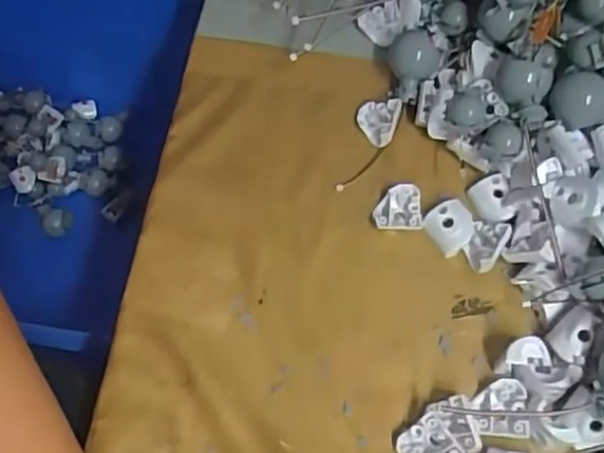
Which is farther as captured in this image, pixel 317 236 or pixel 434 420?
pixel 317 236

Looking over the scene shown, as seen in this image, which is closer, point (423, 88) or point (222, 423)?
point (222, 423)

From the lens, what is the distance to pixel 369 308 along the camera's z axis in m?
0.44

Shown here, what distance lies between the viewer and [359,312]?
0.43 metres

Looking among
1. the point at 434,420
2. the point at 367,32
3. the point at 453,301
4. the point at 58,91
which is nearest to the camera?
the point at 434,420

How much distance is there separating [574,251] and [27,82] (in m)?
0.80

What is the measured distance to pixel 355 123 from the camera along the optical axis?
0.50 meters

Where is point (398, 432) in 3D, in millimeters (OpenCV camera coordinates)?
(55, 117, 406)

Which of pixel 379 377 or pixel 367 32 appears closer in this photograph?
pixel 379 377

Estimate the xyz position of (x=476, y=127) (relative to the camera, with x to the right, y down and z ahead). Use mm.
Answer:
(118, -68, 470)

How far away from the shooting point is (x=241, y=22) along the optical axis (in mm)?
593

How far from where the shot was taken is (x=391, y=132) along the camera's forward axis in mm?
486

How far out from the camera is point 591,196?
1.389ft

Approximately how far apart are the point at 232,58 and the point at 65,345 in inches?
10.79

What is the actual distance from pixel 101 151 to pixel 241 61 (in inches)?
17.61

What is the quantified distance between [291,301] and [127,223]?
49.3cm

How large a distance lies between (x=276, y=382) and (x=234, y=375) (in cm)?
2.5

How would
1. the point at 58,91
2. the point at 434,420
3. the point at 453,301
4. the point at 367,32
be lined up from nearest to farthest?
the point at 434,420 < the point at 453,301 < the point at 367,32 < the point at 58,91

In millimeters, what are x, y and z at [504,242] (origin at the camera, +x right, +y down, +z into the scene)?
(128, 9, 444)

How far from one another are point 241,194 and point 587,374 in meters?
0.24

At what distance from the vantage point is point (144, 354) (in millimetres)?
425

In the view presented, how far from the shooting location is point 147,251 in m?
0.46

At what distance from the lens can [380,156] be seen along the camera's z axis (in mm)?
485
